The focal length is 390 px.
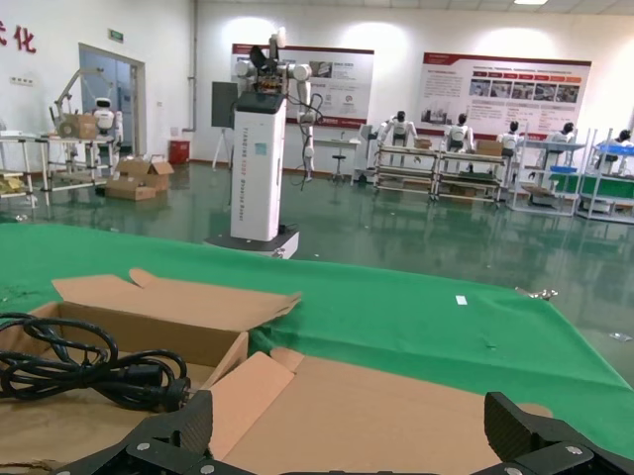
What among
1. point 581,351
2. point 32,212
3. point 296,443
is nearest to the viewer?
point 296,443

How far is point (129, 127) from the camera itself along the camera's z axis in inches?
236.81

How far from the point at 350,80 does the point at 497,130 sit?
2.454 meters

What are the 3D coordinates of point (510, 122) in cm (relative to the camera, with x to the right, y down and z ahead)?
(297.8, -183.3, 599.0)

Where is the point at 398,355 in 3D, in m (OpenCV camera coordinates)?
(0.106, 0.155, 0.516)

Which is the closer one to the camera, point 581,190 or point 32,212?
point 32,212

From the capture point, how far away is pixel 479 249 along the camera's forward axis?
3742 mm

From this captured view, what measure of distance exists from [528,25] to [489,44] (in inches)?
22.97

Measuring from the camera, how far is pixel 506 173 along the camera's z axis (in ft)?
18.534

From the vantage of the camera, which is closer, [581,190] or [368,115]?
[581,190]

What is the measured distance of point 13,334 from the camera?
0.418 meters

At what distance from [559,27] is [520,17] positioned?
0.571 metres

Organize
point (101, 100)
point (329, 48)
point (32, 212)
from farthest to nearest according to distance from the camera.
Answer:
point (329, 48) > point (101, 100) > point (32, 212)

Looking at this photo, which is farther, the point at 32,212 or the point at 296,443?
the point at 32,212

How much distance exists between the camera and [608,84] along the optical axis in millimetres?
5621

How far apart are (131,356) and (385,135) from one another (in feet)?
19.650

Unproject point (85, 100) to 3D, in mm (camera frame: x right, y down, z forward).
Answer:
(-3170, -1897, 5215)

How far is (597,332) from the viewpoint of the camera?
2321mm

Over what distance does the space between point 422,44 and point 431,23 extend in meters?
0.312

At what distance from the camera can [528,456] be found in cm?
10.1

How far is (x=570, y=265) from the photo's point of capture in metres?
3.484

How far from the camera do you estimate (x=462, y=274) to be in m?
3.078

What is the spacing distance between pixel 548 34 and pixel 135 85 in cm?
625.4
